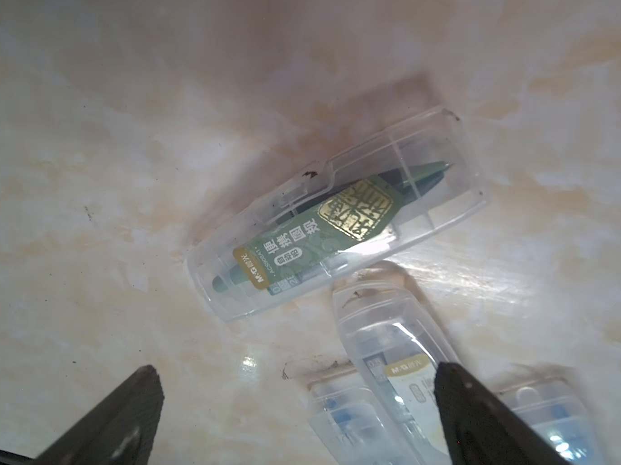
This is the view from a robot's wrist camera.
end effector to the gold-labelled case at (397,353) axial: 5.0 cm
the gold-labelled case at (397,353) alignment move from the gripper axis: 5.5 cm to the right and 4.5 cm down
